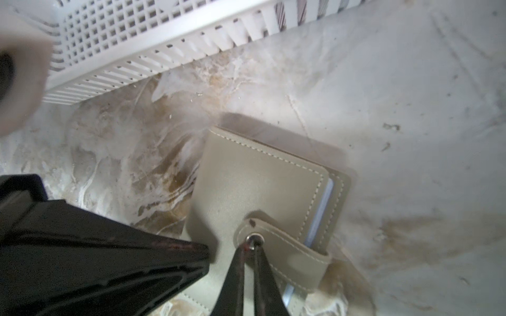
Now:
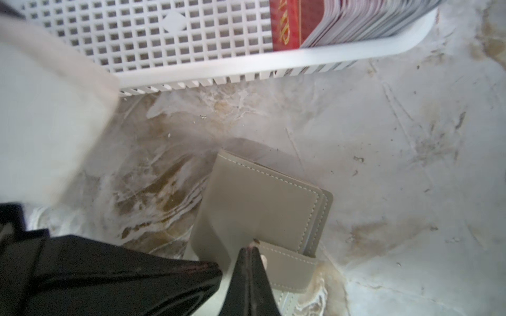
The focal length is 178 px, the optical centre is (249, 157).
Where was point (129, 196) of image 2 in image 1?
[142, 176]
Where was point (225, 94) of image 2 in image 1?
[219, 66]
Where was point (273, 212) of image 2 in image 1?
[266, 194]
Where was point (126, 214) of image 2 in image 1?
[140, 193]
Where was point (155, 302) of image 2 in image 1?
[122, 273]
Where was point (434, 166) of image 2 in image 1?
out of view
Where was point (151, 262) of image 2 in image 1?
[131, 235]
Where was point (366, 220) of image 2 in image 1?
[405, 212]
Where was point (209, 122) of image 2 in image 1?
[205, 99]
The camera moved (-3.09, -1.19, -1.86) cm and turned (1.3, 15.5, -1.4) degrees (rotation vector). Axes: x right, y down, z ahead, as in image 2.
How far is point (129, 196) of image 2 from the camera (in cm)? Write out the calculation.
Same point in image 1: (142, 176)
Lens distortion: small
With the camera's turn undone = (142, 176) rotated by (-1.3, -15.5, 1.4) degrees = (60, 181)
Disparity in x = 60 - 129 = -69 px
Pixels from centre = 60 - 249 = -189 px
Depth = (focal length · move right - pixels from centre · move ahead) / disparity = (178 · (-3.09) - (-189) · (-1.86)) / (-69) = (-550.02 - 351.54) / (-69) = -901.56 / (-69) = 13.1 cm
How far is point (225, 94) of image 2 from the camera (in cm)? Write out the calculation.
Same point in image 1: (219, 66)
Lens distortion: small, but non-square pixels can throw off triangulation
Depth ≈ 12.5 cm
